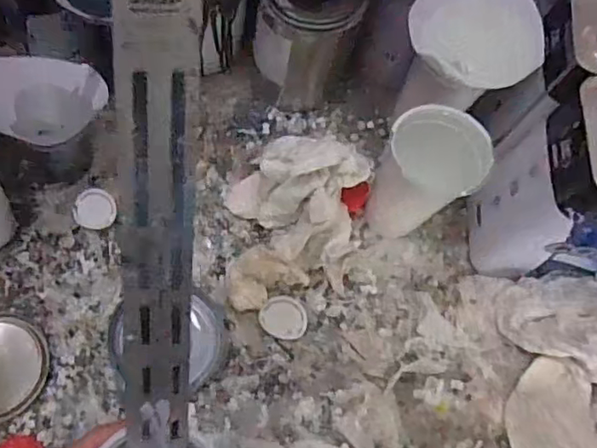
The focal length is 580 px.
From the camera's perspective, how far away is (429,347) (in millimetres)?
591

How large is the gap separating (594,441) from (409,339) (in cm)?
17.7

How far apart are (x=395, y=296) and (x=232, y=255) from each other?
0.549 feet

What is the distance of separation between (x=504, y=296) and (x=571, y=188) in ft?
0.539

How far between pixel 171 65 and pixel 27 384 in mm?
420

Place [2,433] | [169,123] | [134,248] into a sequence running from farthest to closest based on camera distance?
[2,433]
[134,248]
[169,123]

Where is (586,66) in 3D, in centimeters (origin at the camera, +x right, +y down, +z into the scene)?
(23.1, -13.0, 52.4)

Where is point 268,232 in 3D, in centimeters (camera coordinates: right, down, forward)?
(-3.3, 0.8, 60.5)

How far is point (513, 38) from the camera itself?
0.575 metres

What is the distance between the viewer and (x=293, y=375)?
554mm

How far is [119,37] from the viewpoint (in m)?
0.199

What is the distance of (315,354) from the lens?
56.6 centimetres

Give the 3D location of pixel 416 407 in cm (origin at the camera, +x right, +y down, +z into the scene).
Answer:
(10.5, 17.0, 57.0)

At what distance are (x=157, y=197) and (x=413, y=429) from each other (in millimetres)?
416

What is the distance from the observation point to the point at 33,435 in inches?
19.58

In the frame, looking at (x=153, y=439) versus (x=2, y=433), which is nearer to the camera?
(x=153, y=439)

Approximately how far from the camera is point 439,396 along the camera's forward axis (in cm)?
57.8

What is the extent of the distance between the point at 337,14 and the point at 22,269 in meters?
0.405

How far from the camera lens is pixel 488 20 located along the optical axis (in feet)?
1.908

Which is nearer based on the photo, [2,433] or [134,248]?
[134,248]

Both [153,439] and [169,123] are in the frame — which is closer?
[169,123]

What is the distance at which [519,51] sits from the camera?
574 mm

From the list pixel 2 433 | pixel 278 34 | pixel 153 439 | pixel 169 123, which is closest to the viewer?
pixel 169 123
